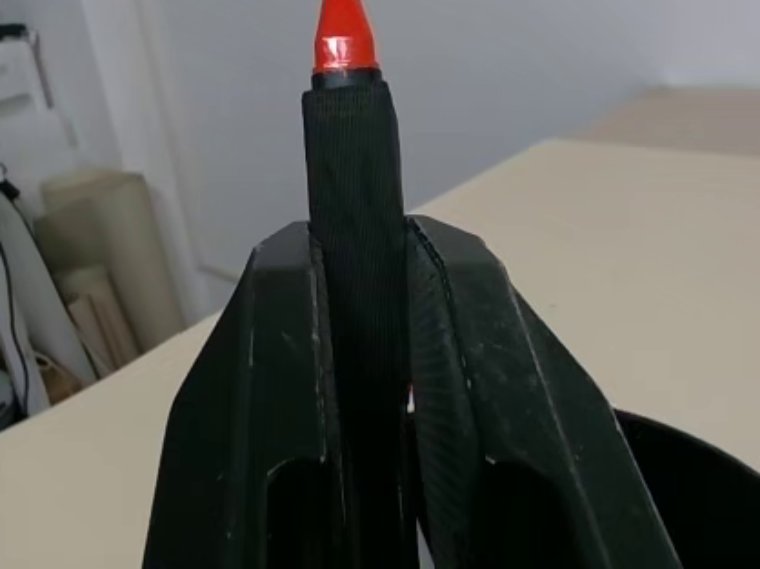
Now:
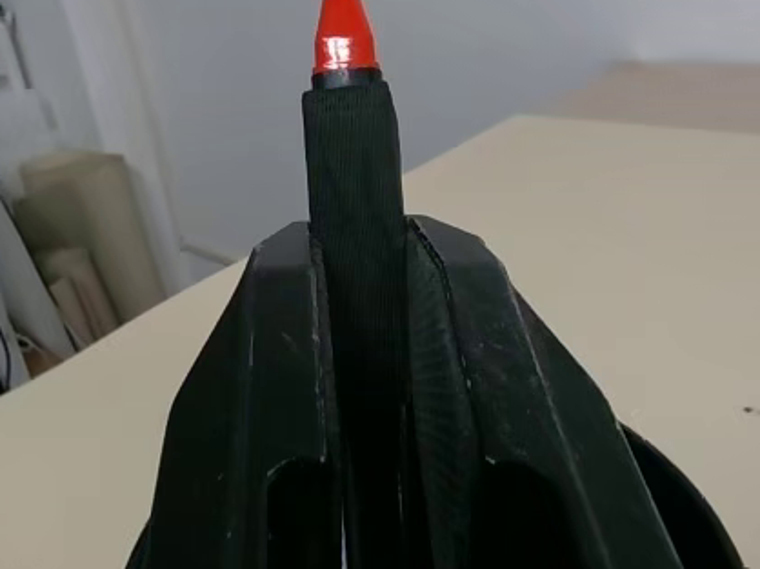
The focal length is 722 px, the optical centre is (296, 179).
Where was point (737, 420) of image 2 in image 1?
out of view
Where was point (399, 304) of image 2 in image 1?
on the gripper
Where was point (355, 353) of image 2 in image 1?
on the gripper
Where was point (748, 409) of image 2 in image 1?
out of view
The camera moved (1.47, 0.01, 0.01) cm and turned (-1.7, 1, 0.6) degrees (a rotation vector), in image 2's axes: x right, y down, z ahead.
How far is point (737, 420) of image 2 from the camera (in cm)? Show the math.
Match in image 1: out of view, so can't triangulate
Depth ≈ 26.6 cm
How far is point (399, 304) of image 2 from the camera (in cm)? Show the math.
Match in image 1: it moves with the camera, so can't triangulate
Depth ≈ 8.7 cm
